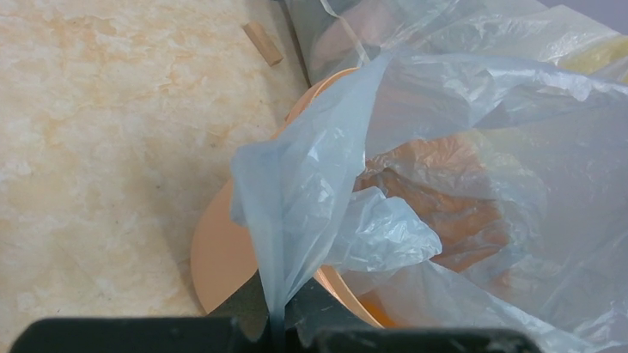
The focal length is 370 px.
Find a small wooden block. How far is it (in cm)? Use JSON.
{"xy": [253, 27], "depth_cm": 61.4}
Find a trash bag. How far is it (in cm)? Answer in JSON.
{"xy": [485, 172], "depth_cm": 30.0}
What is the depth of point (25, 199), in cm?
35.6
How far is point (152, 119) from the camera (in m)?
0.46
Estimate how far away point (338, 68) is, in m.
0.53
